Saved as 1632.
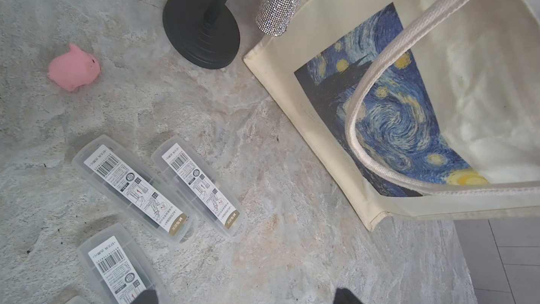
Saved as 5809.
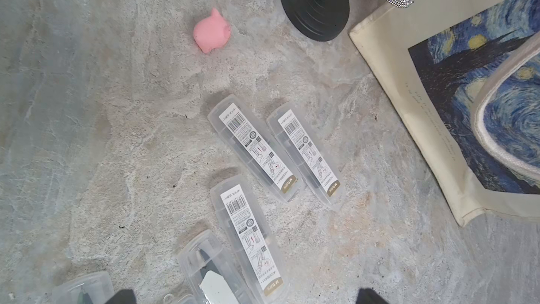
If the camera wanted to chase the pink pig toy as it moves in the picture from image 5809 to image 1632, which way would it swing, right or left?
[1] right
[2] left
2
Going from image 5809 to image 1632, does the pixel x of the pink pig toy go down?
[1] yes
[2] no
1
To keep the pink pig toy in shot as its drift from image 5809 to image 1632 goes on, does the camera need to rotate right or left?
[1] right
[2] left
2
